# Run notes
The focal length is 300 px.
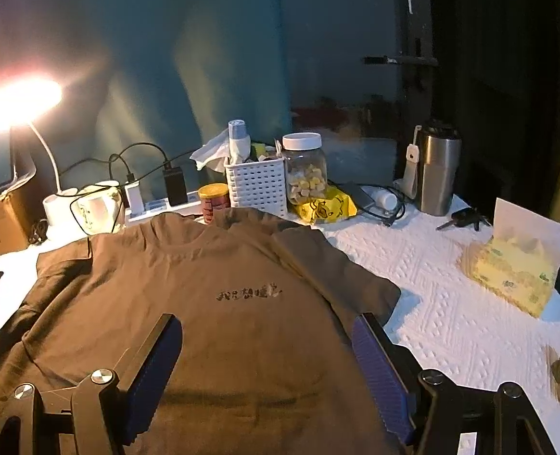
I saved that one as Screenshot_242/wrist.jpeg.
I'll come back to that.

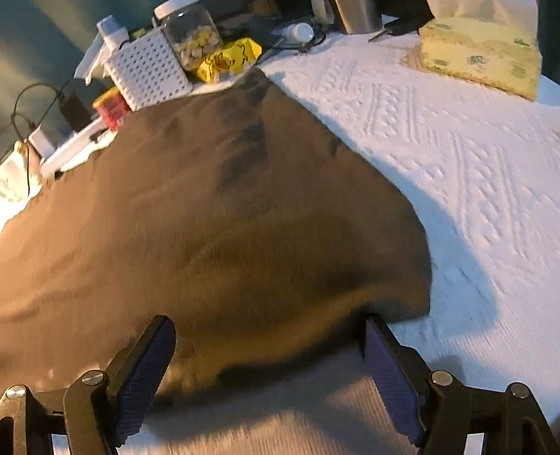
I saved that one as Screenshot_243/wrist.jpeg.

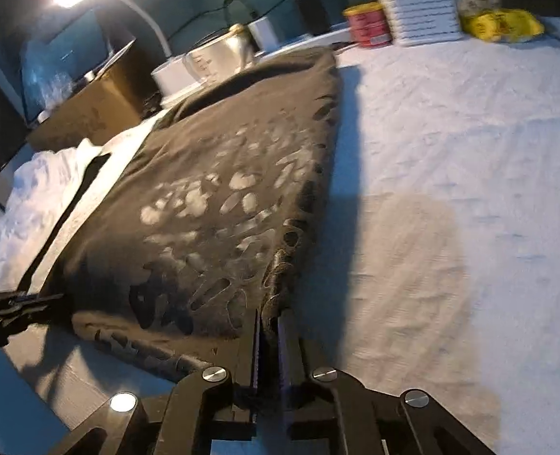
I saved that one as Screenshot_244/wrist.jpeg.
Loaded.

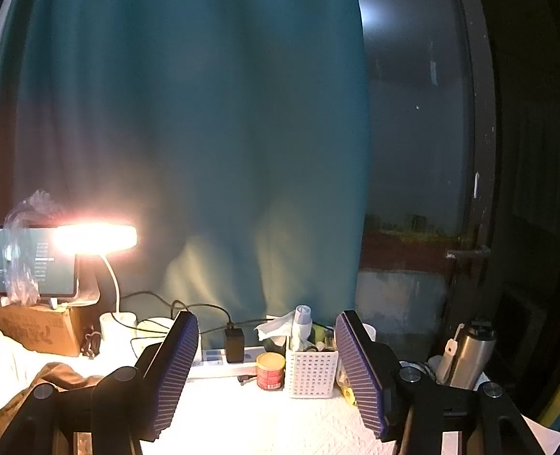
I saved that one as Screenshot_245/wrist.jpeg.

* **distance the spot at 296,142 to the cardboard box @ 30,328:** 0.667 m
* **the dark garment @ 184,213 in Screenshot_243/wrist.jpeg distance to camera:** 0.186 m
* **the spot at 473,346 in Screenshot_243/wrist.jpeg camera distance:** 0.100 m
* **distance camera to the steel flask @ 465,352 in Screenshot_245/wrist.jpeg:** 0.459 m
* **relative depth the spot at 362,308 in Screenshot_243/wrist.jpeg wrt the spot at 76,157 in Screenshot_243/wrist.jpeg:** -0.288 m
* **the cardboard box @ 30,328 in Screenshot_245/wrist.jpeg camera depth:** 0.452 m
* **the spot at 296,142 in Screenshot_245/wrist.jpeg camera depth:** 0.453 m
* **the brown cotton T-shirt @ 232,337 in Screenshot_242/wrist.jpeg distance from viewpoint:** 0.299 m
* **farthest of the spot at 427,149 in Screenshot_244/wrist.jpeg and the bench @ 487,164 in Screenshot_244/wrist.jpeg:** The spot at 427,149 in Screenshot_244/wrist.jpeg
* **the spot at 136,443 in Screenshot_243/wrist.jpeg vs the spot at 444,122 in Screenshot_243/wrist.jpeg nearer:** The spot at 136,443 in Screenshot_243/wrist.jpeg
